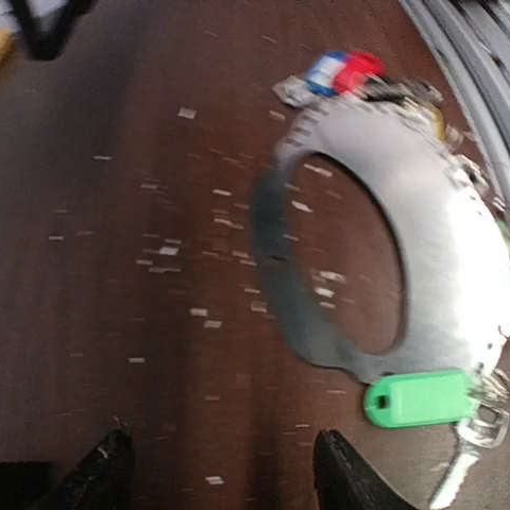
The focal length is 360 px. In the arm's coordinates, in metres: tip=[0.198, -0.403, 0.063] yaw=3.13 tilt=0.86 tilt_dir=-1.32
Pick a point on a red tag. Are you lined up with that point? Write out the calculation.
Red tag: at (362, 64)
Where the gripper would land, going straight down: (261, 433)
Gap right in the image ≈ 0.078 m
Gap up in the image ≈ 0.202 m
Image right, in the arm's axes = (cos(yaw), sin(yaw)) = (cos(3.13), sin(3.13)) = (-1.000, 0.012)
Image up, in the arm's axes = (-sin(yaw), cos(yaw)) = (-0.012, -1.000)
Move = gap right × image right + gap up × image up = 0.078 × (-1.000, 0.012) + 0.202 × (-0.012, -1.000) = (-0.080, -0.201) m
New position = tip + move = (0.198, -0.403) + (-0.080, -0.201) = (0.118, -0.604) m
Length of the move = √((-0.080)² + (-0.201)²) = 0.216 m
Lined up (within 0.02 m)? 0.216 ≥ 0.02, so no
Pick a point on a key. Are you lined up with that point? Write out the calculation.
Key: at (469, 456)
Where the gripper would land, going straight down: (261, 433)
Gap right in the image ≈ 0.089 m
Gap up in the image ≈ -0.019 m
Image right, in the arm's axes = (cos(yaw), sin(yaw)) = (cos(3.13), sin(3.13)) = (-1.000, 0.012)
Image up, in the arm's axes = (-sin(yaw), cos(yaw)) = (-0.012, -1.000)
Move = gap right × image right + gap up × image up = 0.089 × (-1.000, 0.012) + (-0.019) × (-0.012, -1.000) = (-0.089, 0.020) m
New position = tip + move = (0.198, -0.403) + (-0.089, 0.020) = (0.109, -0.383) m
Length of the move = √((-0.089)² + 0.020²) = 0.091 m
Lined up (within 0.02 m)? 0.091 ≥ 0.02, so no
